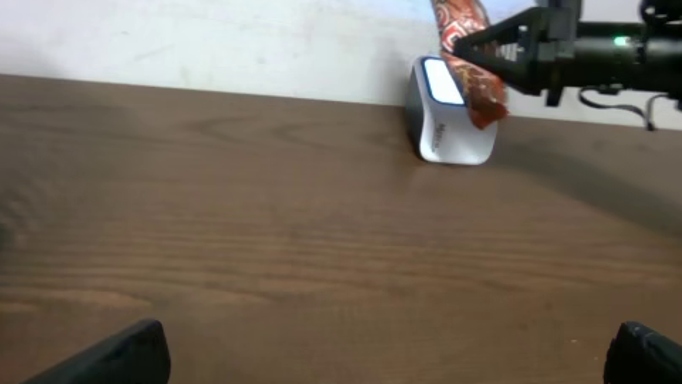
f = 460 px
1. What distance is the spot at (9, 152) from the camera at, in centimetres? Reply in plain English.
Looks like 42.7 cm.
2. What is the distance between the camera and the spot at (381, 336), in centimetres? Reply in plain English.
Looks like 30.9 cm.
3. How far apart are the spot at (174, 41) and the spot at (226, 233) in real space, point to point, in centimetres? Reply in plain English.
They're about 28.9 cm apart.
